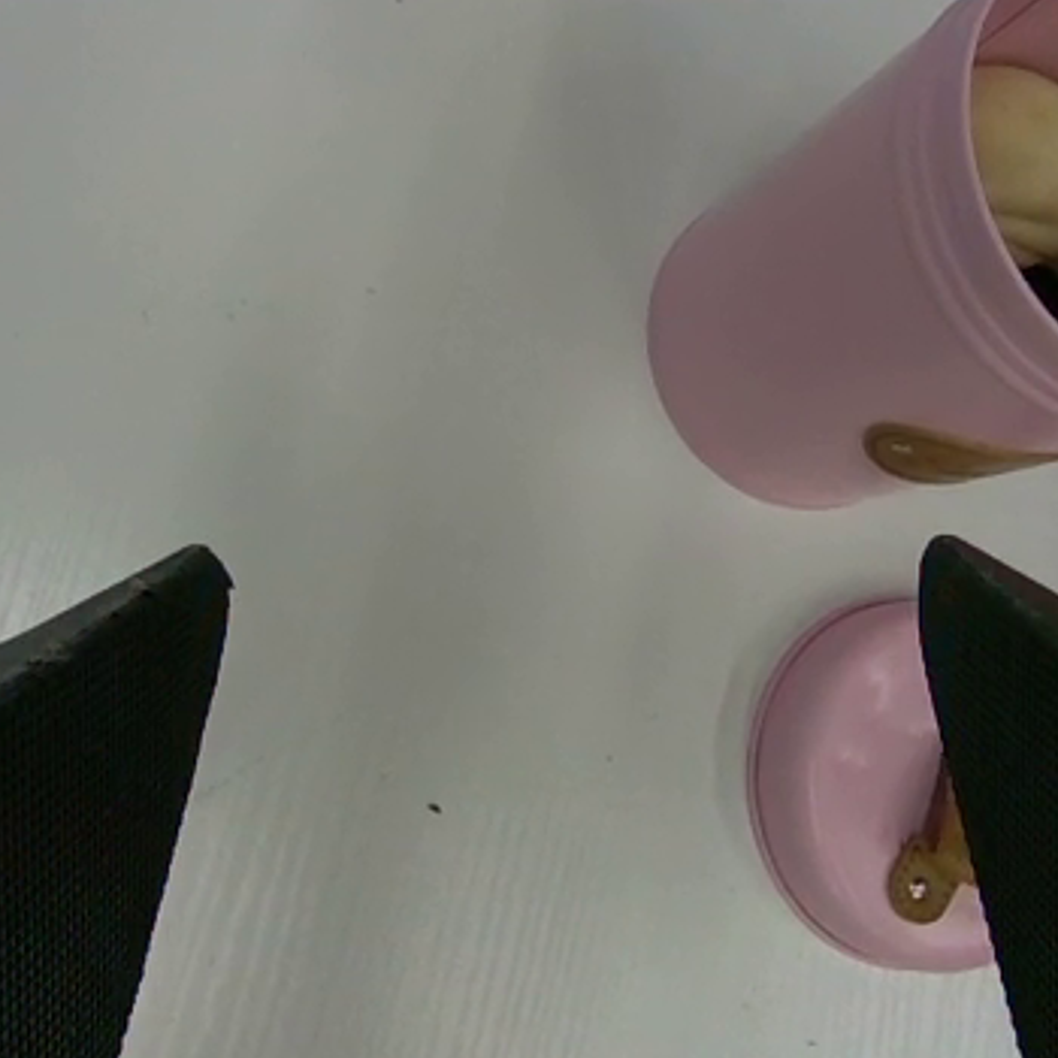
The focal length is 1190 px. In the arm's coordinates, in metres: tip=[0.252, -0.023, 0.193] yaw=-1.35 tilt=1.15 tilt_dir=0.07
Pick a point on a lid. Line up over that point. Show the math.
Lid: at (844, 811)
Going straight down, the gripper lands at: (355, 649)
Error right in the picture ≈ 0.135 m
Error up in the picture ≈ -0.045 m
Picture right, in the arm's axes = (cos(yaw), sin(yaw)) = (cos(-1.35), sin(-1.35)) = (0.219, -0.976)
Picture up, in the arm's axes = (-sin(yaw), cos(yaw)) = (0.976, 0.219)
Move = error right × picture right + error up × picture up = 0.135 × (0.219, -0.976) + (-0.045) × (0.976, 0.219) = (-0.014, -0.142) m
New position = tip + move = (0.252, -0.023) + (-0.014, -0.142) = (0.238, -0.165) m
Length of the move = √((-0.014)² + (-0.142)²) = 0.143 m
Lined up to begin with (within 0.02 m)? 0.143 ≥ 0.02, so no
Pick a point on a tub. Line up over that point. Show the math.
Tub: at (920, 358)
Going straight down, the gripper lands at: (355, 649)
Error right in the picture ≈ 0.102 m
Error up in the picture ≈ 0.055 m
Picture right, in the arm's axes = (cos(yaw), sin(yaw)) = (cos(-1.35), sin(-1.35)) = (0.219, -0.976)
Picture up, in the arm's axes = (-sin(yaw), cos(yaw)) = (0.976, 0.219)
Move = error right × picture right + error up × picture up = 0.102 × (0.219, -0.976) + 0.055 × (0.976, 0.219) = (0.076, -0.088) m
New position = tip + move = (0.252, -0.023) + (0.076, -0.088) = (0.328, -0.111) m
Length of the move = √(0.076² + (-0.088)²) = 0.116 m
Lined up to begin with (within 0.02 m)? 0.116 ≥ 0.02, so no
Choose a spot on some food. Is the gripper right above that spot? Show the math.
Food: at (1047, 176)
Going straight down, the gripper lands at: (355, 649)
Error right in the picture ≈ 0.149 m
Error up in the picture ≈ 0.109 m
Picture right, in the arm's axes = (cos(yaw), sin(yaw)) = (cos(-1.35), sin(-1.35)) = (0.219, -0.976)
Picture up, in the arm's axes = (-sin(yaw), cos(yaw)) = (0.976, 0.219)
Move = error right × picture right + error up × picture up = 0.149 × (0.219, -0.976) + 0.109 × (0.976, 0.219) = (0.139, -0.122) m
New position = tip + move = (0.252, -0.023) + (0.139, -0.122) = (0.391, -0.145) m
Length of the move = √(0.139² + (-0.122)²) = 0.185 m
Lined up (within 0.02 m)? 0.185 ≥ 0.02, so no
